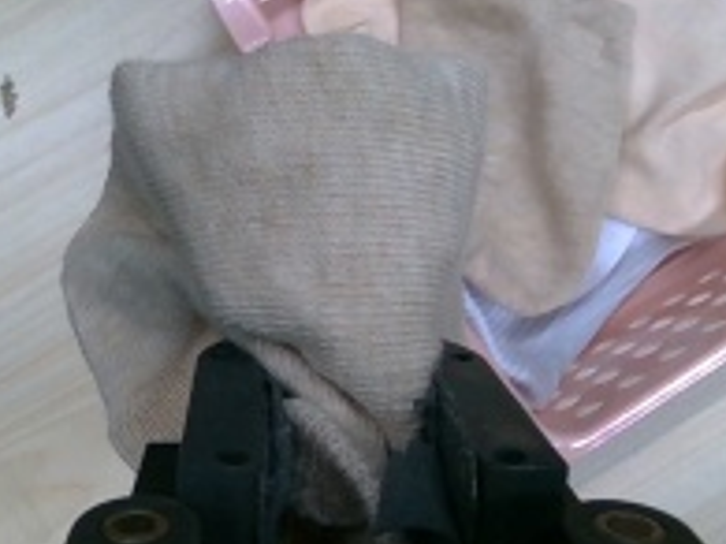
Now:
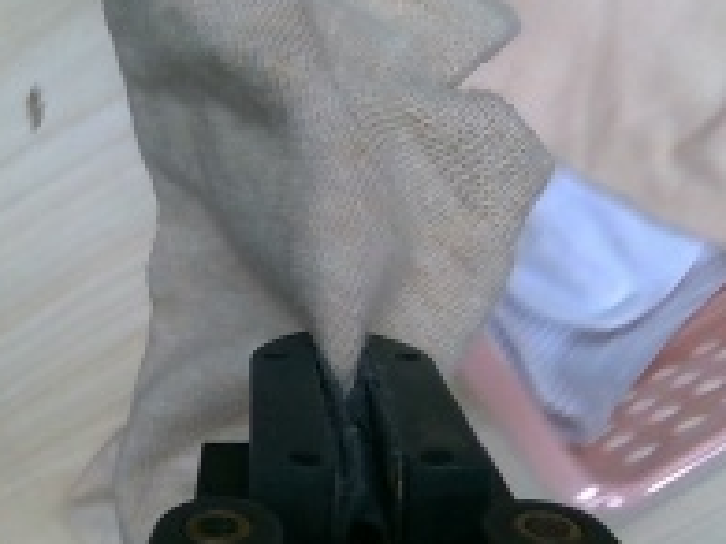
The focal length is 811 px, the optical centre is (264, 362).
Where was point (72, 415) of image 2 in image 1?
[43, 396]
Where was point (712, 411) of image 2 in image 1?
[650, 371]
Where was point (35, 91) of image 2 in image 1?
[8, 81]
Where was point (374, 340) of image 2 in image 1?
moved
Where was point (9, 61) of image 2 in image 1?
out of view
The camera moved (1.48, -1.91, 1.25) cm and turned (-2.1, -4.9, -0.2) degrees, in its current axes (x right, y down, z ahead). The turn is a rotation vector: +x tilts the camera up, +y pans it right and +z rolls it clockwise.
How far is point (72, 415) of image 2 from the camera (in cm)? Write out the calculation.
In image 1: (43, 396)
Lens distortion: small
Without the rotation = (43, 396) rotated by (2.1, 4.9, 0.2) degrees = (116, 365)
Shift in y = 365 − 415 = -50 px
Pixels from centre = 365 − 362 = 3 px
Depth = (focal length × move down − pixels from centre × move ahead) / shift = (811 × (-1.91) − 3 × 1.25) / (-50) = (-1549.01 − 3.75) / (-50) = -1552.76 / (-50) = 31.1 cm
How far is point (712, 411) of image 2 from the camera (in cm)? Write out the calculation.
In image 1: (650, 371)
Lens distortion: small
Without the rotation = (650, 371) rotated by (2.1, 4.9, 0.2) degrees = (739, 343)
Shift in y = 343 − 411 = -68 px
Pixels from centre = 343 − 362 = -19 px
Depth = (focal length × move down − pixels from centre × move ahead) / shift = (811 × (-1.91) − (-19) × 1.25) / (-68) = (-1549.01 − (-23.75)) / (-68) = -1525.26 / (-68) = 22.4 cm
